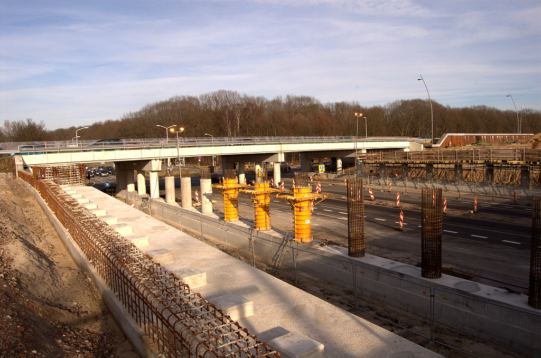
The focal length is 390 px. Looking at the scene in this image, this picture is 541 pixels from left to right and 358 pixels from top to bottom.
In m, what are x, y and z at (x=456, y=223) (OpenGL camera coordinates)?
(11.05, -2.66, -23.38)

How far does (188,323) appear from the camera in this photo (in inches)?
247

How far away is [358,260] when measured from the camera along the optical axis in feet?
43.1

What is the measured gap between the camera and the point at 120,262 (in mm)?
8148

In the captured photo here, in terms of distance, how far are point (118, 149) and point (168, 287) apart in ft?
103

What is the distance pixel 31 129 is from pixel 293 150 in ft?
161

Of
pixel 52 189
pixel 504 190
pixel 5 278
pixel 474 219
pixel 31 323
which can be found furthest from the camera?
pixel 504 190

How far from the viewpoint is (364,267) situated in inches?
450

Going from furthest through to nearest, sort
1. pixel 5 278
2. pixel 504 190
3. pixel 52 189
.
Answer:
pixel 504 190 → pixel 52 189 → pixel 5 278

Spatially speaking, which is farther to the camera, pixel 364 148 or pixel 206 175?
pixel 364 148

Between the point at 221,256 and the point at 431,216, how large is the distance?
658cm

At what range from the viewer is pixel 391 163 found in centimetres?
4694

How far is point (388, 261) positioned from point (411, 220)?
12.3m

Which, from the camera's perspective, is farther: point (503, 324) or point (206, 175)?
point (206, 175)

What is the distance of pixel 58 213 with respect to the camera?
53.2 ft

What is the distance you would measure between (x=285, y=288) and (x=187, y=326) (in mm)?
3859

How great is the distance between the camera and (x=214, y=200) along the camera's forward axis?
119 feet

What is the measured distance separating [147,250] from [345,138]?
158 ft

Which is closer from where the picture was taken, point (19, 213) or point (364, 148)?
point (19, 213)

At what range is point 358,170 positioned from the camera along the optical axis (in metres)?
52.2

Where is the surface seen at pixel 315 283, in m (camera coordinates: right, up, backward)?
(1.58, -3.66, -13.70)

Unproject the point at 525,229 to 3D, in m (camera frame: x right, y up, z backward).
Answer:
(14.04, -2.77, -21.59)

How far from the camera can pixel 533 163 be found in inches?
1298
